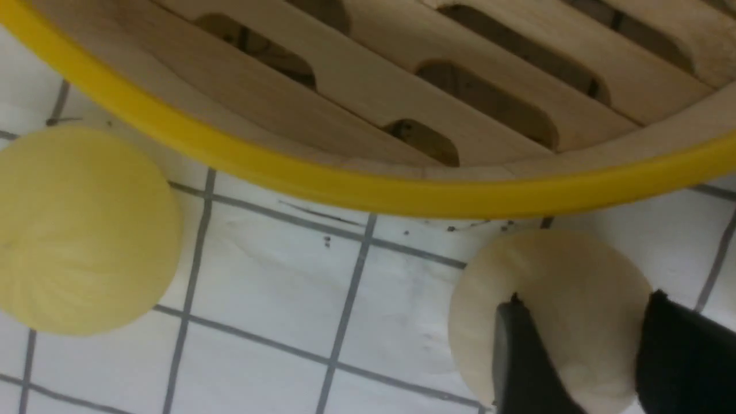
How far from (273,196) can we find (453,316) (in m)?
0.061

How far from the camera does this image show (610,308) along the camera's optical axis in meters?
0.116

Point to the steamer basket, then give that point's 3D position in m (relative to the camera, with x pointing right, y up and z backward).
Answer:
[345,192], at (-0.006, 0.004, -0.088)

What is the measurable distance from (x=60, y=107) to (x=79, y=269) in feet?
0.186

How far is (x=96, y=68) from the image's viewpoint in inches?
3.50

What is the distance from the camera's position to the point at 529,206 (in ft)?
0.277

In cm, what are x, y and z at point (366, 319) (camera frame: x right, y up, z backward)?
(-0.4, -3.1, -15.7)

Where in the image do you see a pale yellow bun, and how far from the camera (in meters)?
(80,230), 0.123 meters

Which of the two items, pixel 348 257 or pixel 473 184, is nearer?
pixel 473 184

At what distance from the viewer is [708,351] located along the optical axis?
8.9cm

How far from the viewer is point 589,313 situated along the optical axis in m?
0.116

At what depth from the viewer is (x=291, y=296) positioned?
0.158 metres

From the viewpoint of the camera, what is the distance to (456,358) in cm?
13.5

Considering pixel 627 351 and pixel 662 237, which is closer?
pixel 627 351

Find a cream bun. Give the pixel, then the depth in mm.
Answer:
[574, 276], 119 mm

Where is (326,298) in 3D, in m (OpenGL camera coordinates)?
(-0.016, -0.025, -0.156)

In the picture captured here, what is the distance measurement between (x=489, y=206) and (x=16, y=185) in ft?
0.350

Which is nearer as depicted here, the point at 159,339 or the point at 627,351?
the point at 627,351

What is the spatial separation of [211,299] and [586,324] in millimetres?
107

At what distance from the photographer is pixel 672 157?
3.24 inches
